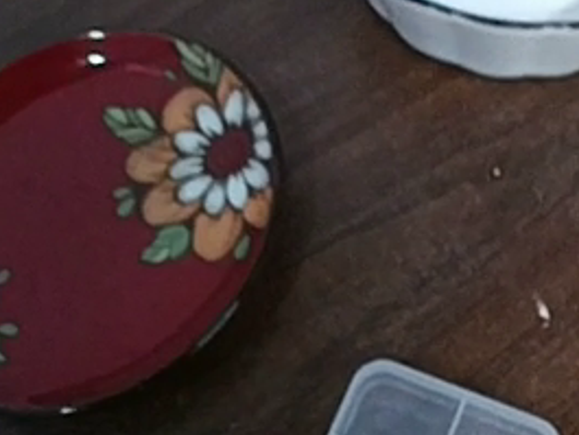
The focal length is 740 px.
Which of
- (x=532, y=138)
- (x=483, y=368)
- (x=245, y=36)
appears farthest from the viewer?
(x=245, y=36)

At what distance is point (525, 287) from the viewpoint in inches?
9.26

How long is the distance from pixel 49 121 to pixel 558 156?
19.7cm

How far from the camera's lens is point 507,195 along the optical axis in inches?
9.90

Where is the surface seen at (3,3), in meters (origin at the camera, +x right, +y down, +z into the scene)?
(-0.141, -0.111, 0.342)

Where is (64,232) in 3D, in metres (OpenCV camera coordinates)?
(-0.083, 0.005, 0.263)

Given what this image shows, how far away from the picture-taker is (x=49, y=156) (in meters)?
0.280

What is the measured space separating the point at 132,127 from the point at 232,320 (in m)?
0.088

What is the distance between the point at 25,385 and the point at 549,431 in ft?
0.546

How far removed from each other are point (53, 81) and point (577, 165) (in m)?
0.208

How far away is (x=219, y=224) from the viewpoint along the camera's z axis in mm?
251

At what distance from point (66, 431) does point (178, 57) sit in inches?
5.77

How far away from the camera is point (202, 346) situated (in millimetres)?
222

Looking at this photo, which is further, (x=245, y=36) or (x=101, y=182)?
(x=245, y=36)

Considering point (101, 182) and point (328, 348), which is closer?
point (328, 348)

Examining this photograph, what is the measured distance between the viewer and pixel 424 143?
26.6 centimetres

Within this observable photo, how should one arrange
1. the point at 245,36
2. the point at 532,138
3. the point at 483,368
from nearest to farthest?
1. the point at 483,368
2. the point at 532,138
3. the point at 245,36

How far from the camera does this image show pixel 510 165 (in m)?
0.257

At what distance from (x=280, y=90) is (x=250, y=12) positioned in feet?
0.152

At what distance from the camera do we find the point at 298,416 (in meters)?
0.227

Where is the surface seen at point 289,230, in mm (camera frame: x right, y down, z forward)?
(0, 5, 257)

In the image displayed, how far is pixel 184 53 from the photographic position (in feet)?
0.918

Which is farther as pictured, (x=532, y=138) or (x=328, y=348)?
(x=532, y=138)
